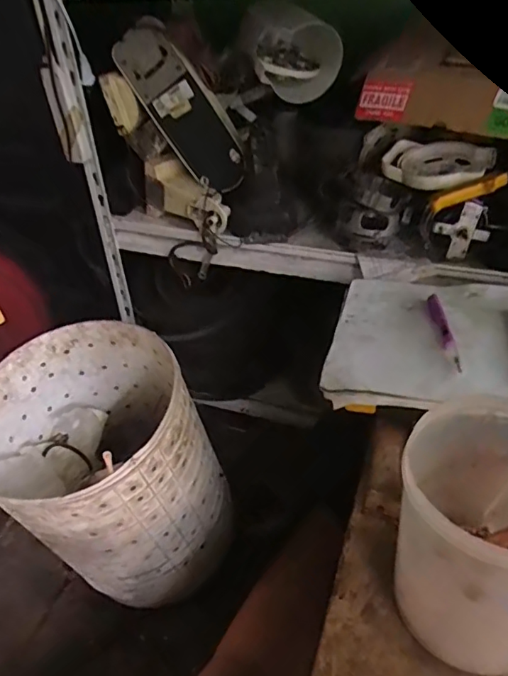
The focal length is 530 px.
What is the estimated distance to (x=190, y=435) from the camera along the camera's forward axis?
0.64 m

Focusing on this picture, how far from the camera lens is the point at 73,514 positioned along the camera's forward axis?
55.3 centimetres

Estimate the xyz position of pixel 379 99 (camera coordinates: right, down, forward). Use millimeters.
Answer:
(181, -343, 765)

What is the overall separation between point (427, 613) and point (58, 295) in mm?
840

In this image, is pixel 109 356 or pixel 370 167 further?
pixel 370 167

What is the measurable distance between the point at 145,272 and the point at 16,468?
0.48m

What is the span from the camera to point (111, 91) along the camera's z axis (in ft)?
2.61

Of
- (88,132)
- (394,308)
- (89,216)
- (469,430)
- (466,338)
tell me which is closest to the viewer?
(469,430)

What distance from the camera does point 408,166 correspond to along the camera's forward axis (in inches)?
31.51

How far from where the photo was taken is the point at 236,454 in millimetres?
1109

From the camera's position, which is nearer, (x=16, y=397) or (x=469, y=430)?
(x=469, y=430)

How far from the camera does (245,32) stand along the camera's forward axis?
2.673ft

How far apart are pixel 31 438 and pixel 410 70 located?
745 mm

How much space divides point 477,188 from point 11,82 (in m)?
0.62

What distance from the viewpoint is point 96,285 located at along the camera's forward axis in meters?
1.02

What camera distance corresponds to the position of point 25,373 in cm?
70.3

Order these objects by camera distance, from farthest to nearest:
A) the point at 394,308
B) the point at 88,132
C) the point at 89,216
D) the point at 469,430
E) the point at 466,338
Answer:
the point at 89,216, the point at 88,132, the point at 394,308, the point at 466,338, the point at 469,430

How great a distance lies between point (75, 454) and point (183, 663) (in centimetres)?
33.0

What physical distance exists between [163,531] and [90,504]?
0.13m

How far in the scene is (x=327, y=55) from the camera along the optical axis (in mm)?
850

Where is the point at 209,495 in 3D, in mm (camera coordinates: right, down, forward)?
(-59, 210, 710)

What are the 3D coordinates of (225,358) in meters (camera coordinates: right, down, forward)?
(-0.055, 0.040, 1.028)

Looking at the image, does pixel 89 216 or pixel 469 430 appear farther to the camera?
pixel 89 216
